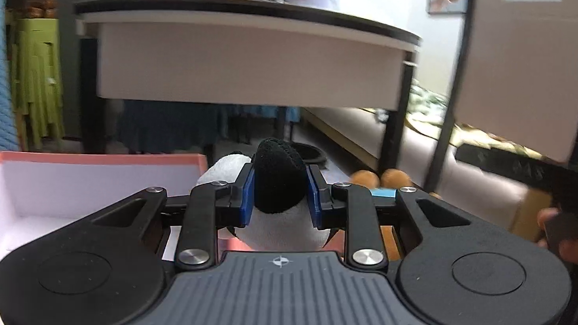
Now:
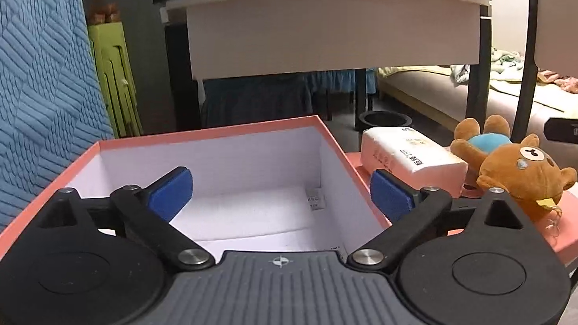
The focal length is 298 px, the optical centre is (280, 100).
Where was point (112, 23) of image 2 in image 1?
[48, 19]
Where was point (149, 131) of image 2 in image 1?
[72, 134]
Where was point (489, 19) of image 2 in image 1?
[413, 66]
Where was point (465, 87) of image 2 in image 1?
[385, 127]
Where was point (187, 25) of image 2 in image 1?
[101, 42]
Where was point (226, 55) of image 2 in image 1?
[132, 76]
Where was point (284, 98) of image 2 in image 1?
[199, 120]
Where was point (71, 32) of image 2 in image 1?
out of view
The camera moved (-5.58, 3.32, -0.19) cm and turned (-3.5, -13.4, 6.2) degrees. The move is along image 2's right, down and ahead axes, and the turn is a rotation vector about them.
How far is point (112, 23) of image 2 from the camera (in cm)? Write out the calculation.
Match in image 1: (48, 19)
Lens distortion: too large to triangulate
Depth by eye ≈ 143.7 cm
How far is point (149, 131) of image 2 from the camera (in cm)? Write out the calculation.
Match in image 1: (72, 134)
Lens distortion: too large to triangulate
Depth by eye ≈ 182.1 cm
